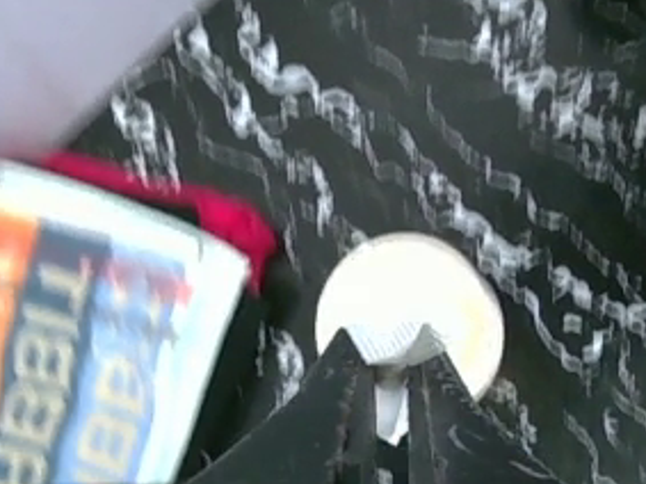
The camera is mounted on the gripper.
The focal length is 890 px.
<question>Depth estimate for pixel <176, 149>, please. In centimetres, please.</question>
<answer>Looks like 68.0 centimetres.</answer>
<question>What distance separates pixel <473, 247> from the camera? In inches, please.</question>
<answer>23.0 inches, roughly.</answer>
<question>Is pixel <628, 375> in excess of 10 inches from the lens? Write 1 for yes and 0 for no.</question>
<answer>1</answer>
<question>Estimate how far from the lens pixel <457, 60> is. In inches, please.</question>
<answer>Approximately 24.5 inches.</answer>
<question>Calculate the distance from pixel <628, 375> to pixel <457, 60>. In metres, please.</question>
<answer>~0.246 metres</answer>
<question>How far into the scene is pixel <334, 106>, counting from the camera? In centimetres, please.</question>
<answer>Pixel <334, 106> sits about 64.5 centimetres away.</answer>
